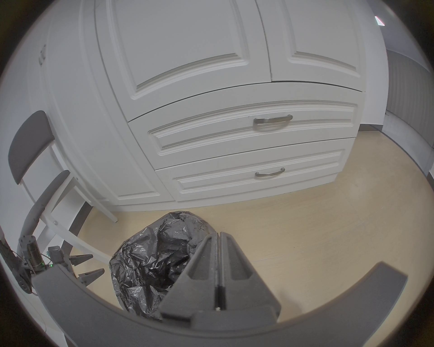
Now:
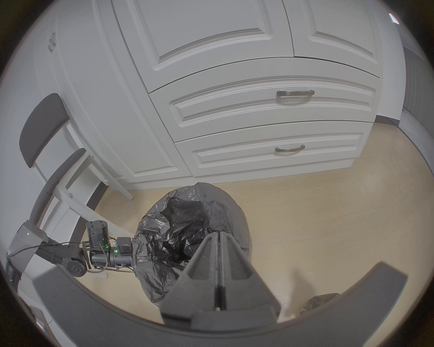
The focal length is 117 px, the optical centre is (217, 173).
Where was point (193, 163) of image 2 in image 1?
[175, 189]
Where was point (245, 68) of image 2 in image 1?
[221, 97]
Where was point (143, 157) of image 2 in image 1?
[126, 182]
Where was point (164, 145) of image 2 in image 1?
[145, 172]
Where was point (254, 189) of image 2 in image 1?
[238, 212]
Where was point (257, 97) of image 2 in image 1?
[234, 125]
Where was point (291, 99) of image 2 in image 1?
[269, 125]
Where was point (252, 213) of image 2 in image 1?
[236, 237]
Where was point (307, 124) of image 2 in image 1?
[287, 148]
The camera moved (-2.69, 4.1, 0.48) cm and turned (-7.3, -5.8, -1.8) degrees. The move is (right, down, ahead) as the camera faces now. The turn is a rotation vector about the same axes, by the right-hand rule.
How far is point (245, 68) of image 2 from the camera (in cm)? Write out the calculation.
Same point in image 1: (221, 97)
Lens distortion: too large to triangulate
Depth ≈ 21.6 cm
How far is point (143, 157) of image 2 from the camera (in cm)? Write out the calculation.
Same point in image 1: (126, 182)
Lens distortion: too large to triangulate
Depth ≈ 46.2 cm
